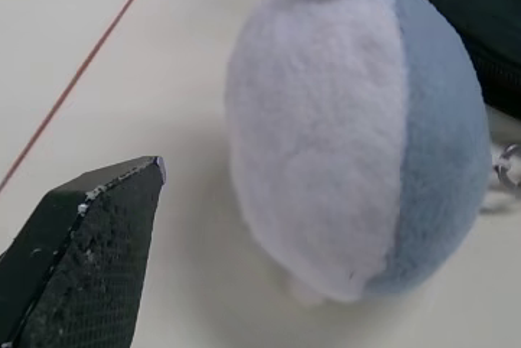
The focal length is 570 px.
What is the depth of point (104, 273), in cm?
7.4
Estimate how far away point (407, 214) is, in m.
0.116
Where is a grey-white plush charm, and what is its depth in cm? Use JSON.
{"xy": [352, 169], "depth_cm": 11.6}
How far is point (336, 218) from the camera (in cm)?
12.0
